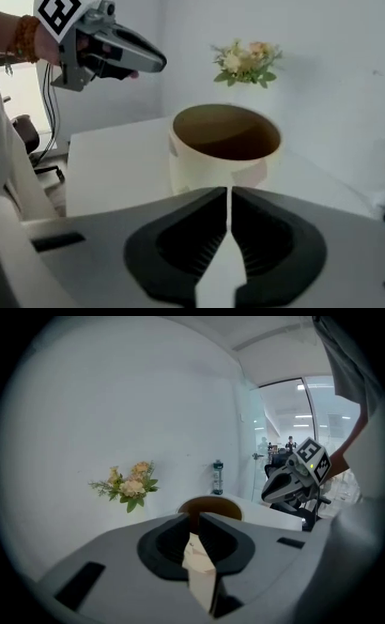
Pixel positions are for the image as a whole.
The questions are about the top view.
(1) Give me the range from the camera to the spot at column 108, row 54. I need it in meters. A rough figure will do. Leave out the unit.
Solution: 0.18
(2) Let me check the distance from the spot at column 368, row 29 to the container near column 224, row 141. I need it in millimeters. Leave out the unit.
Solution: 440
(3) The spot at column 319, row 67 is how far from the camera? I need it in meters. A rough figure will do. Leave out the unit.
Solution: 0.30
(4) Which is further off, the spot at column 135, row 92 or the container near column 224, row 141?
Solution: spot at column 135, row 92
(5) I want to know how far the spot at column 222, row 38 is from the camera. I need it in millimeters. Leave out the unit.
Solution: 572
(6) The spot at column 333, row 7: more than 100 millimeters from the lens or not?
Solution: Yes.
